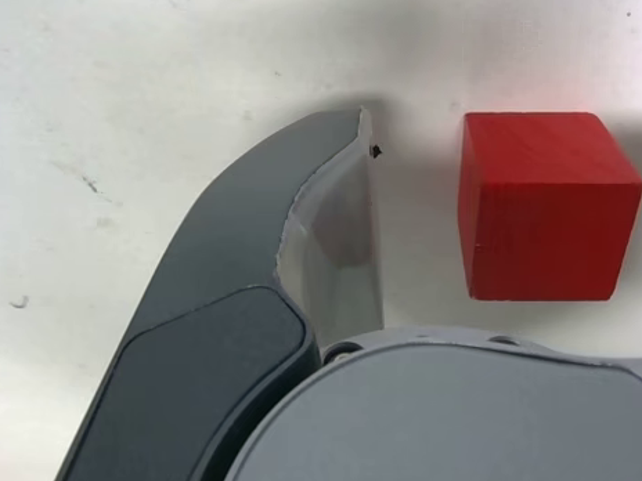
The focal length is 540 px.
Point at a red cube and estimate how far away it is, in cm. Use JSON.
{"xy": [549, 185], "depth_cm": 13.2}
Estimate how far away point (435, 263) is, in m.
0.198
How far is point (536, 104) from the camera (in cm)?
16.3
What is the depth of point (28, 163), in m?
0.183
